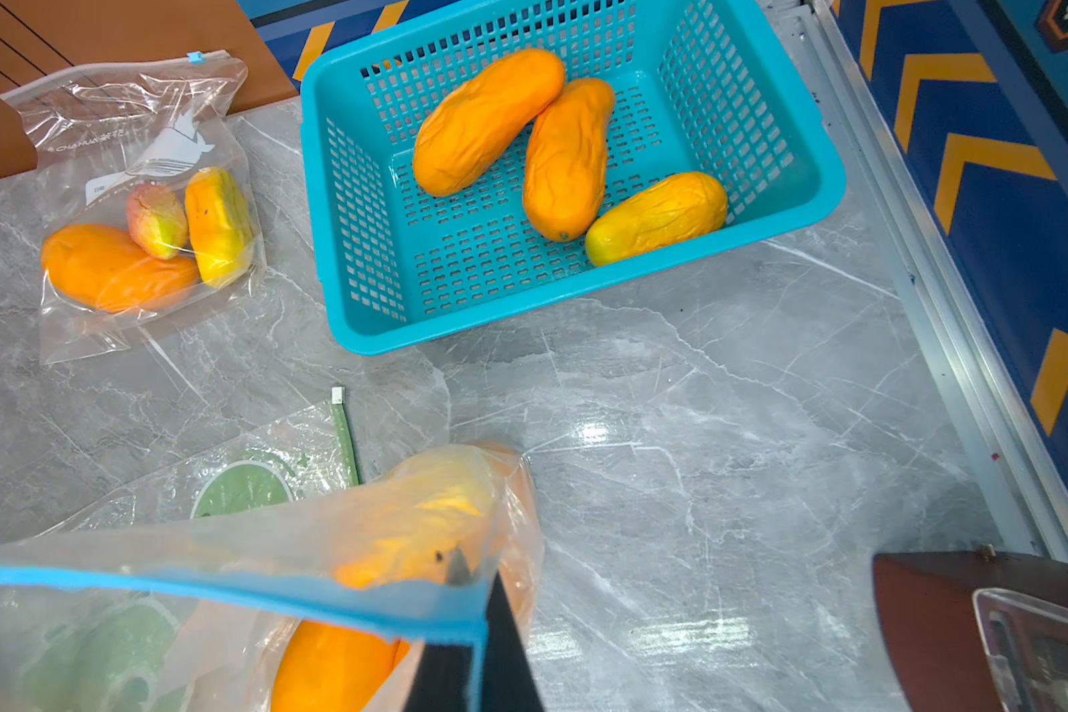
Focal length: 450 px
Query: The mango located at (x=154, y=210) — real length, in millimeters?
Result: around 76 millimeters
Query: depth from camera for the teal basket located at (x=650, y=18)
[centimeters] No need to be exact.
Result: around 40 centimeters
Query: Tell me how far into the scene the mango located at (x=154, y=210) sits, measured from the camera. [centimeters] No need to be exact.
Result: around 43 centimeters
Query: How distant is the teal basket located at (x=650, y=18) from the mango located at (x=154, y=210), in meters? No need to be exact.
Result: around 0.49 meters
